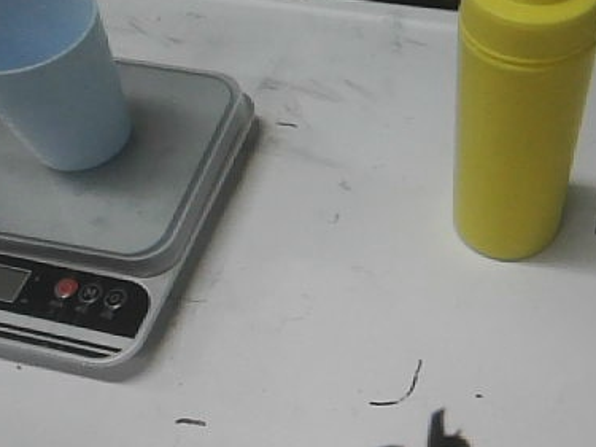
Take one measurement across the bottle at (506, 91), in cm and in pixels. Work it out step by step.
Actual size ≈ 5.6 cm
Opposite edges: (458, 87), (583, 98)
Apparent size = √((583 - 458)² + (98 - 87)²) = 125 px
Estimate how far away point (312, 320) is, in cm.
43.0
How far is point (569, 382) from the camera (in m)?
0.406
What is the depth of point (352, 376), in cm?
41.1
